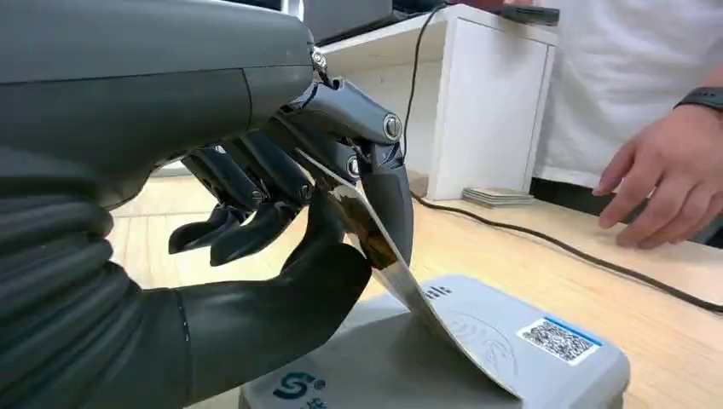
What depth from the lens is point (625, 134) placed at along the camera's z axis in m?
0.509

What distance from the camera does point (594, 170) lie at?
543 mm

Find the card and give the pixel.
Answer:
(401, 277)

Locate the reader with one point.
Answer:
(477, 362)

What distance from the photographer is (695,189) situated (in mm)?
334
